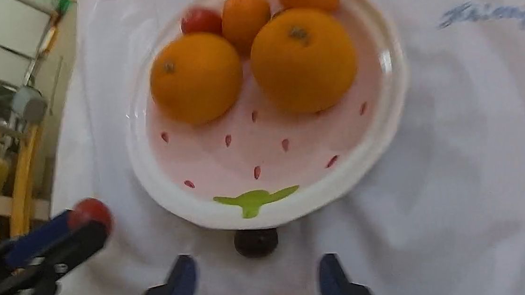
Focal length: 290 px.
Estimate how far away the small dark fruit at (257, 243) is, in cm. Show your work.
True size ~ 2.6 cm
Edge pixels: (234, 245), (277, 242)
Apparent size = sqrt((277 - 234)**2 + (245 - 242)**2) = 43 px
Distance = focal length * true size / apparent size = 290 * 2.6 / 43 = 17.5 cm
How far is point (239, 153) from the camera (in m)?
0.193
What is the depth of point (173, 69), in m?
0.158
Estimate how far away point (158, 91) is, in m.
0.168
